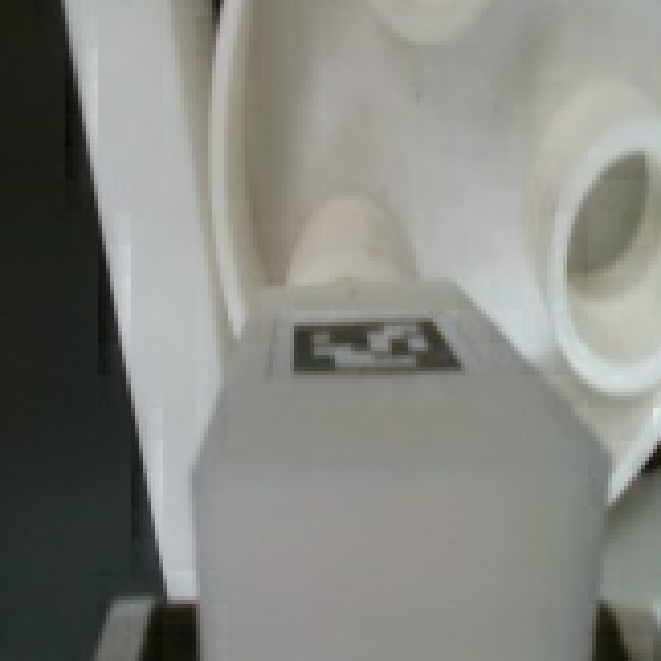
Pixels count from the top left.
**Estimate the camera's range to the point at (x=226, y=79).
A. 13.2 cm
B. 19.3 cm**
A

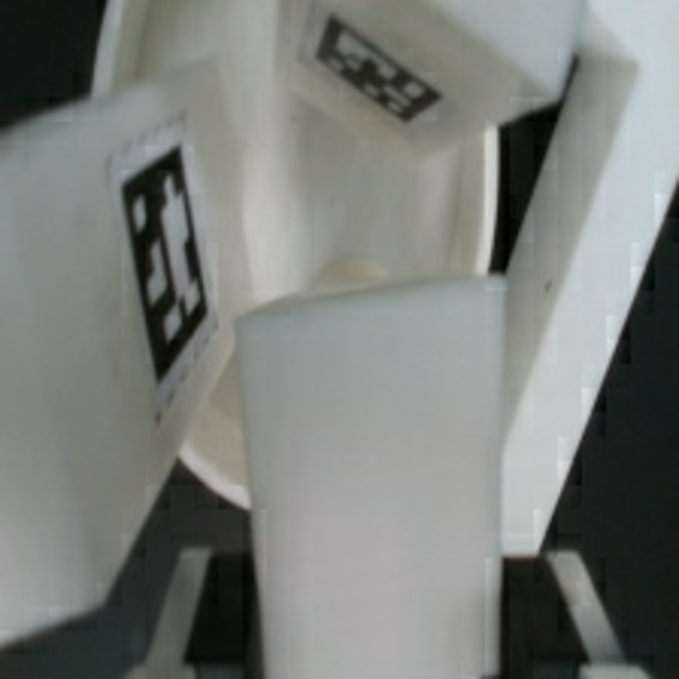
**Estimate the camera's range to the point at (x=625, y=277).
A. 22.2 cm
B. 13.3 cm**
B

